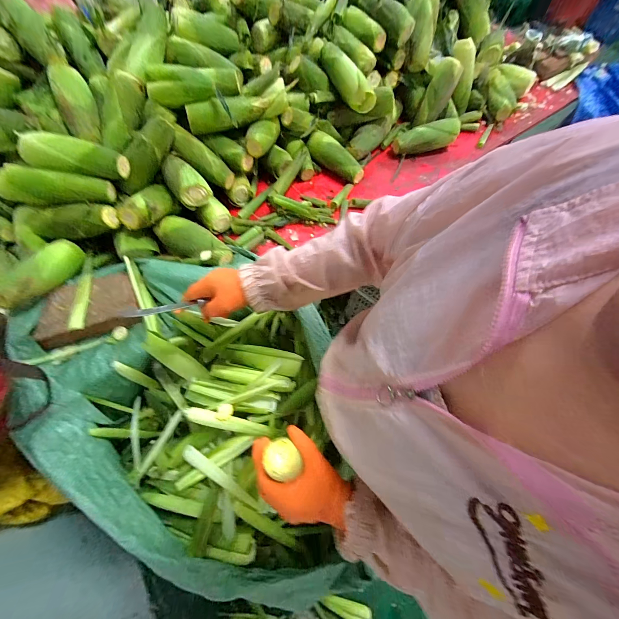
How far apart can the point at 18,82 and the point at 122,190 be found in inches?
13.86

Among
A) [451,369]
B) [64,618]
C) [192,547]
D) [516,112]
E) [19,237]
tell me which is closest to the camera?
[451,369]

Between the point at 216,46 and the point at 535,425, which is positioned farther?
the point at 216,46

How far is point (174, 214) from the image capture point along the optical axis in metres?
0.644

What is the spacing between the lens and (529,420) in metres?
0.172

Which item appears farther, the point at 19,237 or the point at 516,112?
the point at 516,112

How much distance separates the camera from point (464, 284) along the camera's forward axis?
221 millimetres

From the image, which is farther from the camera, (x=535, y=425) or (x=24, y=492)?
(x=24, y=492)

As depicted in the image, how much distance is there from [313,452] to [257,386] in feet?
0.906

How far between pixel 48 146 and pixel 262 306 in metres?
0.565

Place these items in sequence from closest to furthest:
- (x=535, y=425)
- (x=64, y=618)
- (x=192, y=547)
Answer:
(x=535, y=425), (x=192, y=547), (x=64, y=618)

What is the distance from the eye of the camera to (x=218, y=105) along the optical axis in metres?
0.650

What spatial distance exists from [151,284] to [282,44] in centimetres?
77.2

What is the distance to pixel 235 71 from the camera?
670 millimetres

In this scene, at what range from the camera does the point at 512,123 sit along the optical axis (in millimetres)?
911

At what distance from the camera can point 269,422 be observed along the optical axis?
61.4 cm

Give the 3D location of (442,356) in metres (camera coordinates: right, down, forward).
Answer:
(0.110, 0.039, 0.224)

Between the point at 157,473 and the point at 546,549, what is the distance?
2.071 feet

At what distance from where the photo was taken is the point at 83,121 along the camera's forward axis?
0.591 metres

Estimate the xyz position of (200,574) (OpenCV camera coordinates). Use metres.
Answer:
(-0.200, 0.485, 0.499)

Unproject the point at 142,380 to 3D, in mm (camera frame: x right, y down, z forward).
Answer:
(-362, 153, 587)

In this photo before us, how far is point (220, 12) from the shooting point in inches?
29.69

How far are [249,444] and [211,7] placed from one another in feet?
3.759
